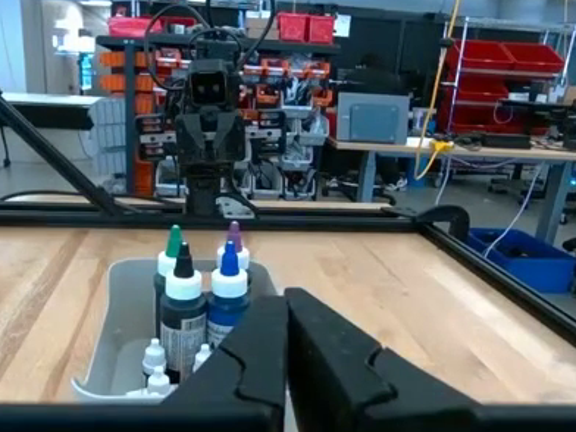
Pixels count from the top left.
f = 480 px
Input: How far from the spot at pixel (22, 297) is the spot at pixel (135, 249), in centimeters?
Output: Roughly 18.0 cm.
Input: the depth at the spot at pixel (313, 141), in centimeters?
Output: Somewhere near 234.3 cm.
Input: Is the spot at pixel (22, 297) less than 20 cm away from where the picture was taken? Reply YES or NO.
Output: NO
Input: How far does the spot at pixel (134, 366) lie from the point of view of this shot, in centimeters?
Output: I'd say 38.0 cm.
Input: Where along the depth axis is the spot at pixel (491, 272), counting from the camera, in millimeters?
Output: Close to 643 mm.
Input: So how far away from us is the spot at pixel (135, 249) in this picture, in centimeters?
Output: 63.8 cm.
